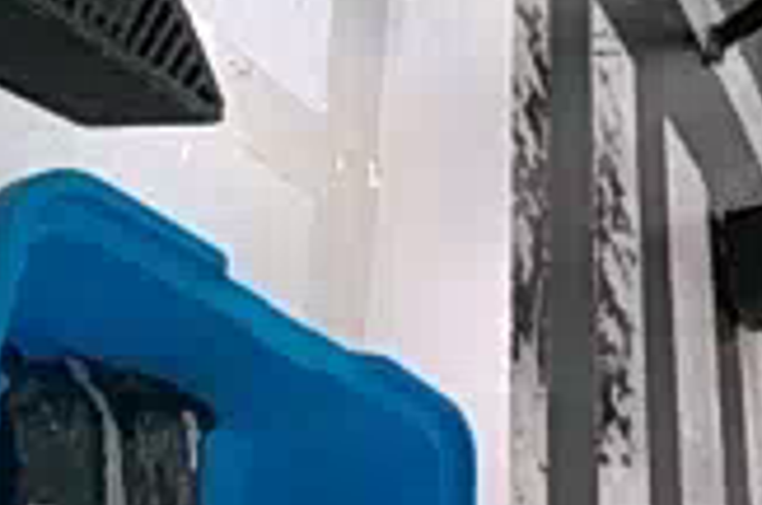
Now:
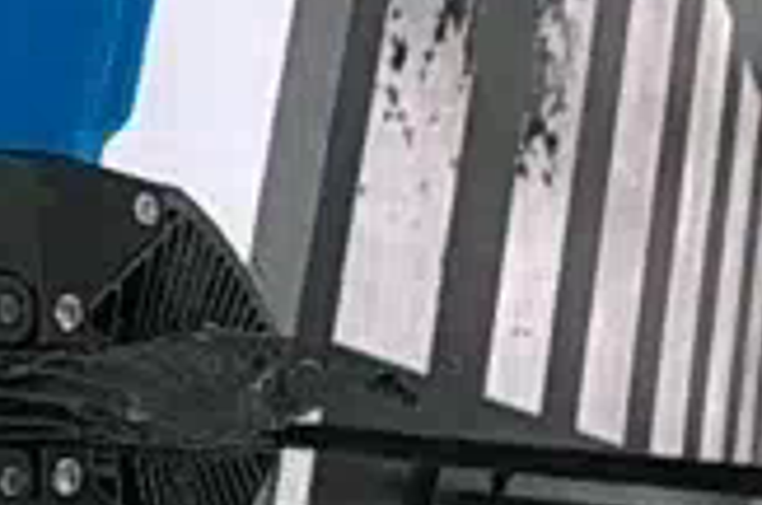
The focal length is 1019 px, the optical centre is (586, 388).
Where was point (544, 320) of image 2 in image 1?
out of view
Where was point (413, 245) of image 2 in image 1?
out of view
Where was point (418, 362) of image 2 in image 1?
out of view
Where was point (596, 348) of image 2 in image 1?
out of view
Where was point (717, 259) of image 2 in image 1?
out of view
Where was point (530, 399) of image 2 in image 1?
out of view
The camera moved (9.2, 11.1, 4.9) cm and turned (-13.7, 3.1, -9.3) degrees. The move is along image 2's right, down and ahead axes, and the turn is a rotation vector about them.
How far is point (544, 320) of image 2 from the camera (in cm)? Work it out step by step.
In image 1: out of view, so can't triangulate
Estimated depth ≈ 303.8 cm
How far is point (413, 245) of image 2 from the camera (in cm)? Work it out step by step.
In image 1: out of view, so can't triangulate
Estimated depth ≈ 226.7 cm
